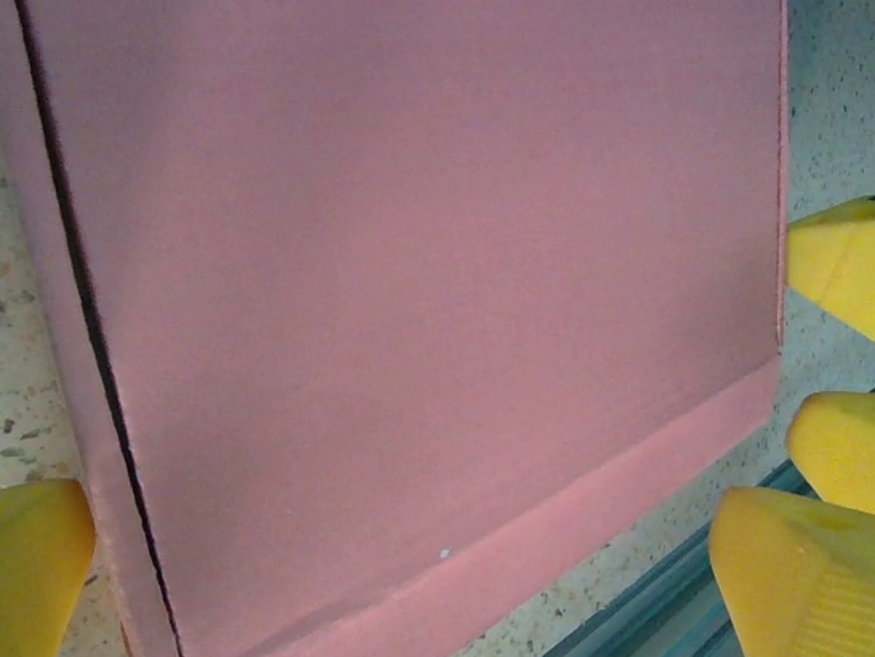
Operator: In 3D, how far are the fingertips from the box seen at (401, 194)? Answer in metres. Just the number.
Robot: 0.052
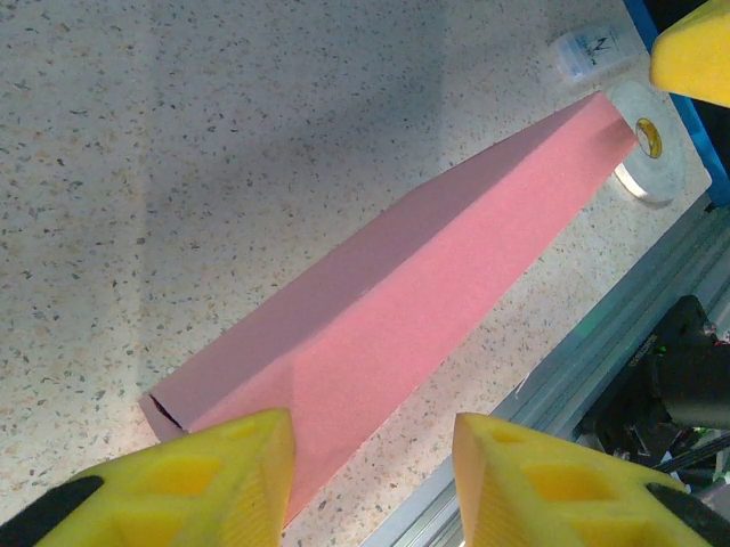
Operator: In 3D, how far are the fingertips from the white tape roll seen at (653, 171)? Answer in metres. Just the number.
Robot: 0.442
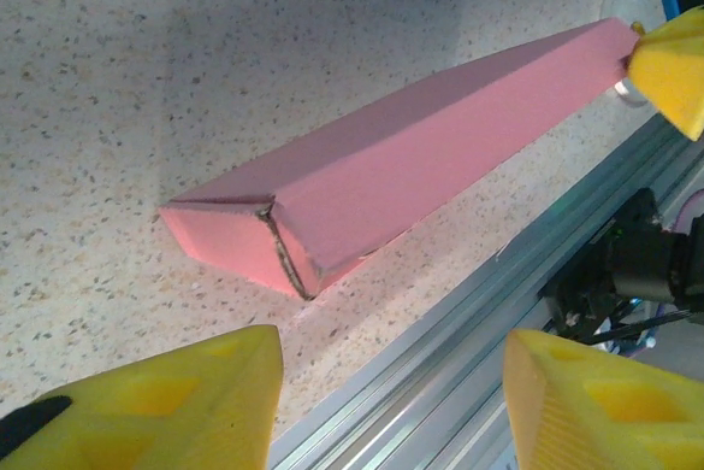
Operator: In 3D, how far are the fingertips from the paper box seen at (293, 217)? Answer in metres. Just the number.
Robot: 0.045
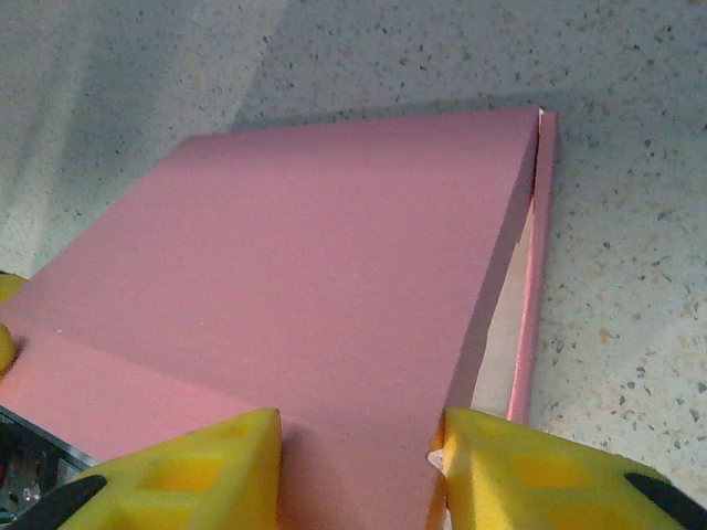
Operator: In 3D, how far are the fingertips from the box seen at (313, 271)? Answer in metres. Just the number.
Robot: 0.050
